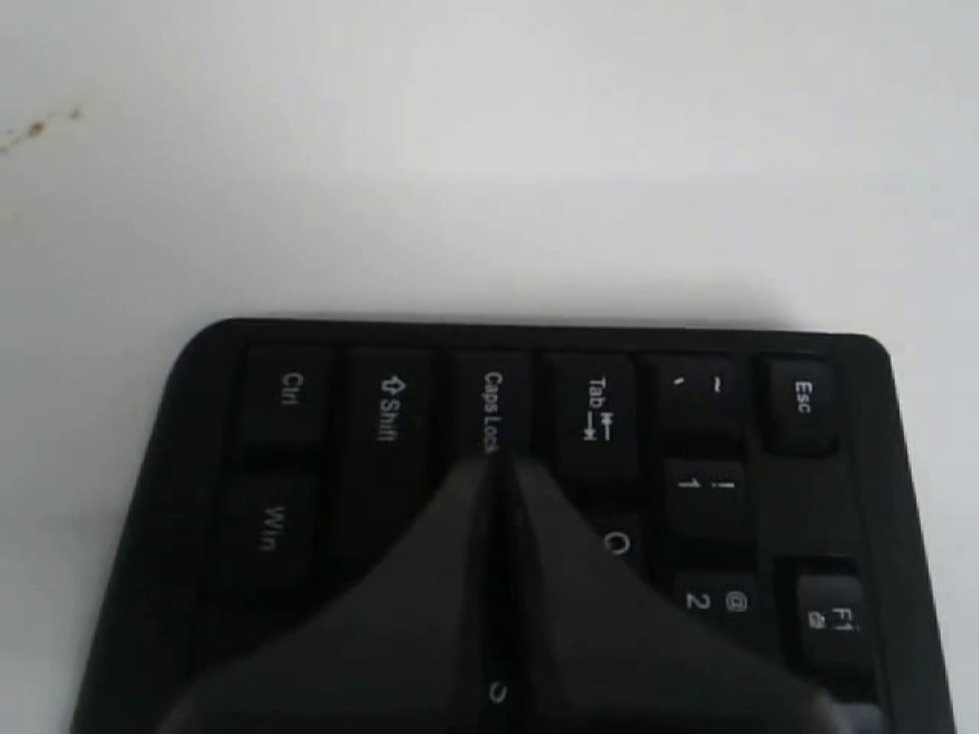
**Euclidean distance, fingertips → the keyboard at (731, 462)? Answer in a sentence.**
From the fingertips, the distance to the keyboard comes to 4.5 cm.

